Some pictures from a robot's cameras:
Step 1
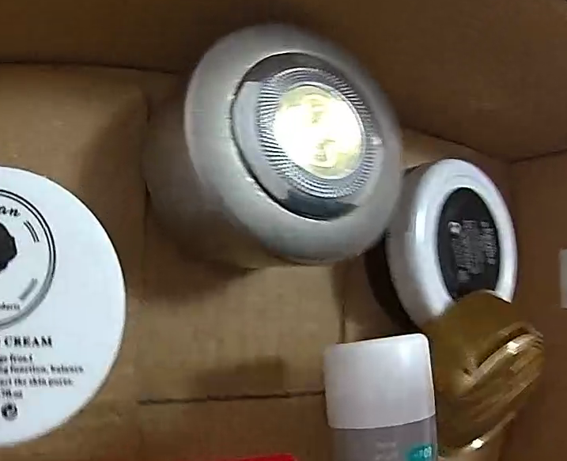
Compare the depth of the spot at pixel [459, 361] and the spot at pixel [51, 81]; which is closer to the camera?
the spot at pixel [51, 81]
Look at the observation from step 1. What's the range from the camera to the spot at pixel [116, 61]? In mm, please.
149 millimetres
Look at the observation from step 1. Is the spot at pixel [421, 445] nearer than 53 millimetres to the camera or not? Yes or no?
no
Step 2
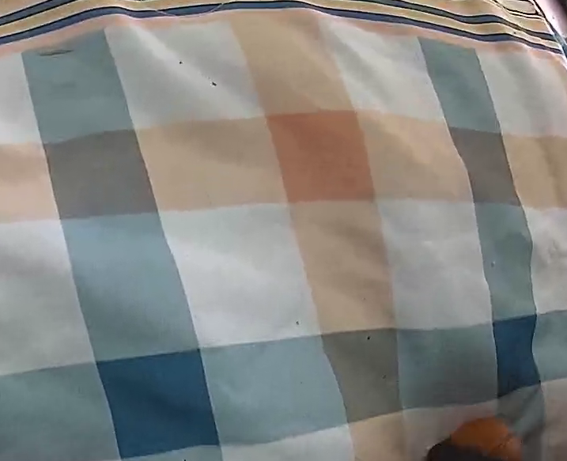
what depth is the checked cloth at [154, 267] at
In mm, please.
141 millimetres
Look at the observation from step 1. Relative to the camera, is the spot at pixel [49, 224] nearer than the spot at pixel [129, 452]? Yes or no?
yes
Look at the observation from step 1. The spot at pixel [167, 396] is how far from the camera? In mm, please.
144 millimetres
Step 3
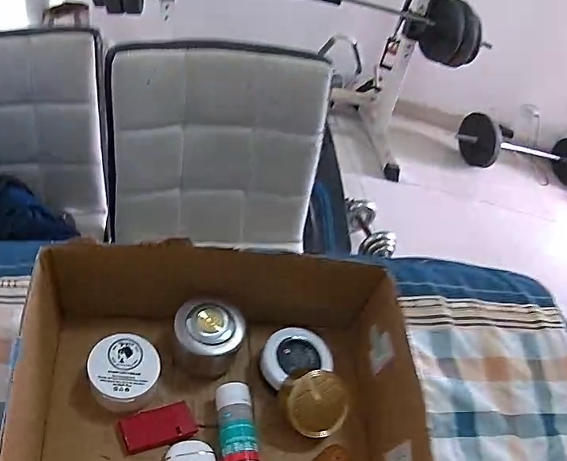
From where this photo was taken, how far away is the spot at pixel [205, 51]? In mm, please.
796 millimetres
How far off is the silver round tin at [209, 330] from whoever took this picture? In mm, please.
444 millimetres
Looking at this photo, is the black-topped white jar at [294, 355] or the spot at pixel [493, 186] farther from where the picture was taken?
the spot at pixel [493, 186]
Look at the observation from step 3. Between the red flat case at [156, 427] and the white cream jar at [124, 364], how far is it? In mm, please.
67 millimetres
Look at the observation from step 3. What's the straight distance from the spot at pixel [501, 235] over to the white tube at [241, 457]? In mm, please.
2007 millimetres
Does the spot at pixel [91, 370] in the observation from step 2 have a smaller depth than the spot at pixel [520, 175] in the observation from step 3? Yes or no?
yes
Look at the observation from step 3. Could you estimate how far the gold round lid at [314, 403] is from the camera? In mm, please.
427 millimetres
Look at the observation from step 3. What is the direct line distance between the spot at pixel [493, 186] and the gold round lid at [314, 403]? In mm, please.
2260 millimetres
